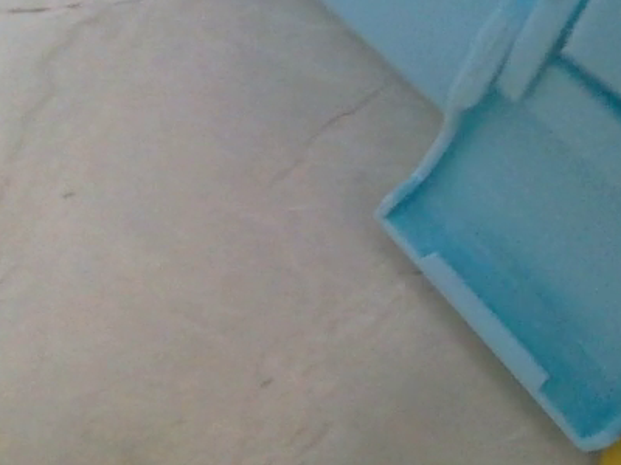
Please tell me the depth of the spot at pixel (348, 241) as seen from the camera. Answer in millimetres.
About 111 millimetres.
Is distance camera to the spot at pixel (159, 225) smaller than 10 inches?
Yep.
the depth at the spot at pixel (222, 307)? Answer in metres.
About 0.109 metres.
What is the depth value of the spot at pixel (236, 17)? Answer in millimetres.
About 128 millimetres.
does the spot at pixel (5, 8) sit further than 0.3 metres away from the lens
Nope.
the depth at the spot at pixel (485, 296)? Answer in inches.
About 3.7 inches.
